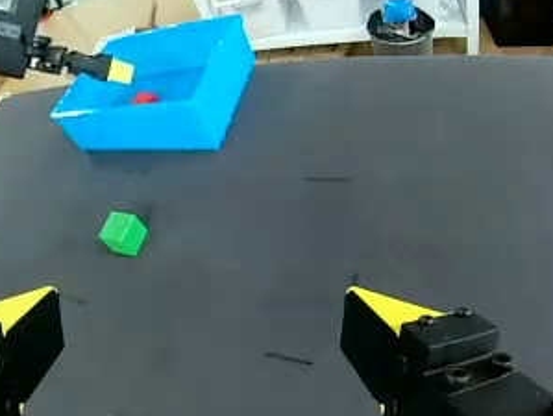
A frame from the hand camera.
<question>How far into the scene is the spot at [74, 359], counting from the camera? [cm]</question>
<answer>Depth: 30.3 cm.</answer>
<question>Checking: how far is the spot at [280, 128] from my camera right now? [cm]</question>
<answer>Approximately 40.4 cm.</answer>
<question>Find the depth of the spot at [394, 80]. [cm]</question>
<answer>Somewhere near 40.0 cm.</answer>
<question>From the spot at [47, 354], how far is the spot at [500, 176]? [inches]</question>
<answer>Approximately 13.3 in.</answer>
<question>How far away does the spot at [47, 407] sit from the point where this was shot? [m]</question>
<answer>Estimated at 0.277 m.</answer>
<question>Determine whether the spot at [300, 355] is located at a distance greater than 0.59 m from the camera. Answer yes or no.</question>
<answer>No</answer>
